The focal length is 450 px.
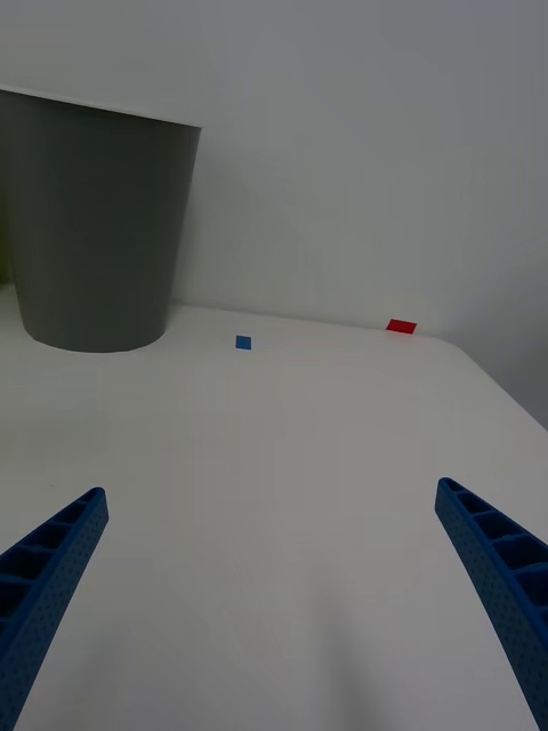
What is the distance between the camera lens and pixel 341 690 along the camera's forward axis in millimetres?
212

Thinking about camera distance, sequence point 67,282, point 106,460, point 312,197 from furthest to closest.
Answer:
point 312,197 → point 67,282 → point 106,460

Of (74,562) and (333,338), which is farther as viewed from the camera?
(333,338)

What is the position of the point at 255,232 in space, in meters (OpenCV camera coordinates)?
(-0.019, -0.183, 0.601)

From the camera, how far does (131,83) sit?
0.506 meters

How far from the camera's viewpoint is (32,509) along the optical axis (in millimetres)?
274

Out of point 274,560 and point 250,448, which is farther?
point 250,448

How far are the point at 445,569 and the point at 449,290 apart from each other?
47.8 centimetres

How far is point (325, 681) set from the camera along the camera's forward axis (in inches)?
8.43

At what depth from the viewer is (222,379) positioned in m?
0.462

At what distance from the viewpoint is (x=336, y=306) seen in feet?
2.182

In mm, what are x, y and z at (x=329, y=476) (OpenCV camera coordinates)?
(47, 85, 354)

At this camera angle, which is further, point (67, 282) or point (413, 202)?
point (413, 202)

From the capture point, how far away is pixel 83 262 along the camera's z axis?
16.30 inches

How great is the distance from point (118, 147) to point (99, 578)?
1.063 feet

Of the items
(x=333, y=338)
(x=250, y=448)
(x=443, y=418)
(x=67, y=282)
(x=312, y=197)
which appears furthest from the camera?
(x=333, y=338)

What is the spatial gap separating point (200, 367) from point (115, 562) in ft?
0.832

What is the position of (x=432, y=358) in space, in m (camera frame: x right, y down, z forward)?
(0.227, -0.015, 0.625)

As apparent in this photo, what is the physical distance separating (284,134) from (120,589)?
516mm

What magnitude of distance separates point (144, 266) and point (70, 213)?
0.273ft

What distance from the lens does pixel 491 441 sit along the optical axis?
0.447m

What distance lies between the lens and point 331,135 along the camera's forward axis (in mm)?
548

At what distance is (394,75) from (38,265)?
1.481 ft
